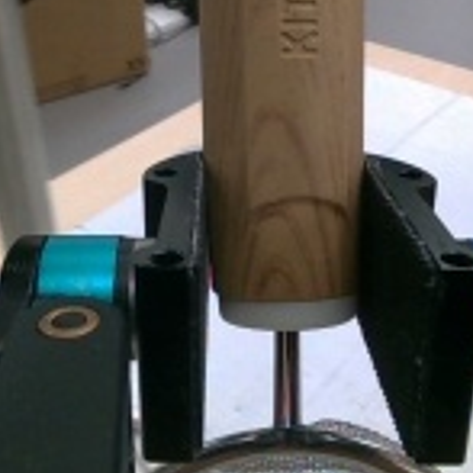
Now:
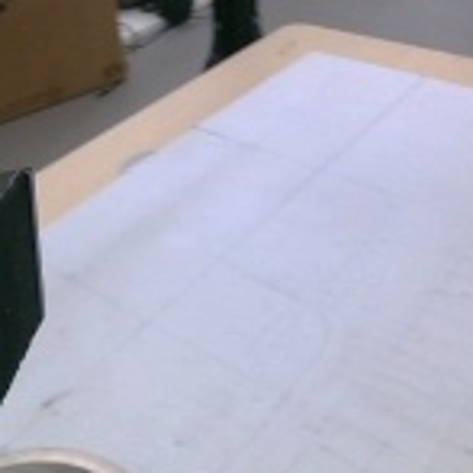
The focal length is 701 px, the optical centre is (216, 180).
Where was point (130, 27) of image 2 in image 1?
[154, 22]
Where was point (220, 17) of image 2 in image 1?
hidden
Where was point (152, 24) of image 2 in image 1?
[175, 20]
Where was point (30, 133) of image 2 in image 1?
[55, 120]
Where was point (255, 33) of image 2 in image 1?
hidden
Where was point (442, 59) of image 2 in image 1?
out of view
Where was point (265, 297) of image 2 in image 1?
hidden
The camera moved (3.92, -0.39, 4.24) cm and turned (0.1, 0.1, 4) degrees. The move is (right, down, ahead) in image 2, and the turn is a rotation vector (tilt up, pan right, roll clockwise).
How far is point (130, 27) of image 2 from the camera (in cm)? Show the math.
Same point in image 1: (154, 22)
Lens distortion: small
With the camera's turn undone = (154, 22) rotated by (-0.1, -0.1, -4) degrees = (142, 28)
Shift in x = 142 − 130 = 12 px
Pixels from centre = 142 − 216 = -74 px
Depth = (focal length × move right − pixels from centre × move ahead) ÷ shift = (701 × 3.92 − (-74) × 4.24) ÷ 12 = (2747.92 − (-313.76)) ÷ 12 = 3061.68 ÷ 12 = 255.1 cm
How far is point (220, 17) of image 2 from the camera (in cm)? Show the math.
Same point in image 1: hidden, so can't triangulate
Depth ≈ 162.6 cm
